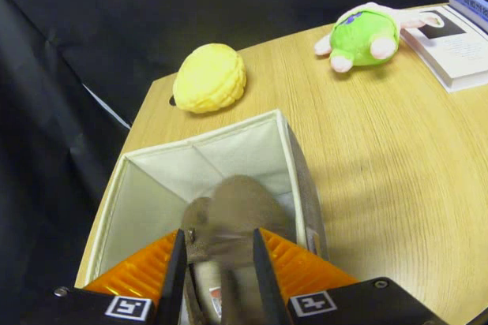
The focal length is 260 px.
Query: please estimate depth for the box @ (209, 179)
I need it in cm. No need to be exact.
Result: 30 centimetres
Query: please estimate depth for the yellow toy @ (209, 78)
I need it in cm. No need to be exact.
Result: 49 centimetres
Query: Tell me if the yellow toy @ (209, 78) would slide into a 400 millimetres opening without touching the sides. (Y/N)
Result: Y
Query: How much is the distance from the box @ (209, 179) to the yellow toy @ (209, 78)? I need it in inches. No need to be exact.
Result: 10 inches
